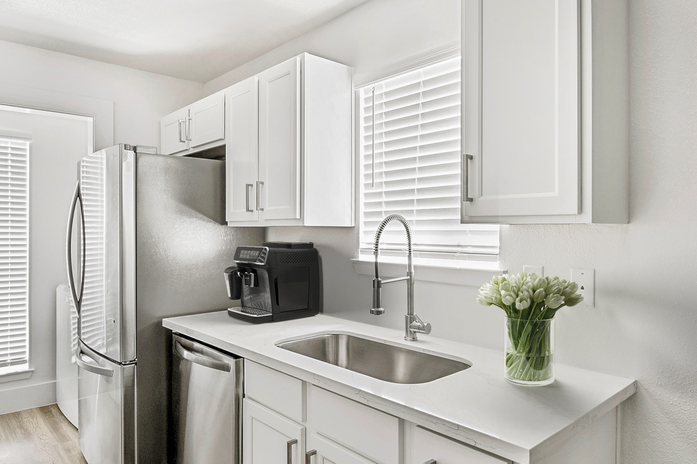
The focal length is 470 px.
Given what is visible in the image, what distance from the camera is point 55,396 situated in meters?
3.27

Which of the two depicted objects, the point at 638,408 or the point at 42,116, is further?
the point at 42,116

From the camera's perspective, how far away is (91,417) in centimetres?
243

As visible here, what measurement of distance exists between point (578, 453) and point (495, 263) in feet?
2.45

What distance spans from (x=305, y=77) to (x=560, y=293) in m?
1.46

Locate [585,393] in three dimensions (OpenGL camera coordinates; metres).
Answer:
(0.66, -0.45, -1.35)

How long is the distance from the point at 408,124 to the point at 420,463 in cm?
144

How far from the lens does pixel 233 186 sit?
2.56 metres

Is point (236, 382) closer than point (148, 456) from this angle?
Yes

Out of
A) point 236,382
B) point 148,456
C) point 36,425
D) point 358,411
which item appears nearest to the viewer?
point 358,411

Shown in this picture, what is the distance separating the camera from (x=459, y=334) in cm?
192

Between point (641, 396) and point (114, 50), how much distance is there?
11.1ft

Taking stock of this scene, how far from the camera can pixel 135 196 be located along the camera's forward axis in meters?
2.25

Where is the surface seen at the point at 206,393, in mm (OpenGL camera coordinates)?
(-615, -702, -2023)

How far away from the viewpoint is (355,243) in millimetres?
2398

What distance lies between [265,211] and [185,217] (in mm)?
441

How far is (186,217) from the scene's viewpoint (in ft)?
8.09

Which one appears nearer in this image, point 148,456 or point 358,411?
point 358,411

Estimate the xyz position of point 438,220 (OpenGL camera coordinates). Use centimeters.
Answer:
(39, 5, -206)

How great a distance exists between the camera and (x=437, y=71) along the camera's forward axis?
206 centimetres

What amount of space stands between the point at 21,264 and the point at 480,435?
3.28 m

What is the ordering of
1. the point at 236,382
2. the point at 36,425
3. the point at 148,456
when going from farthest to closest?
the point at 36,425, the point at 148,456, the point at 236,382

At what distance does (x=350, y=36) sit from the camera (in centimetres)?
246
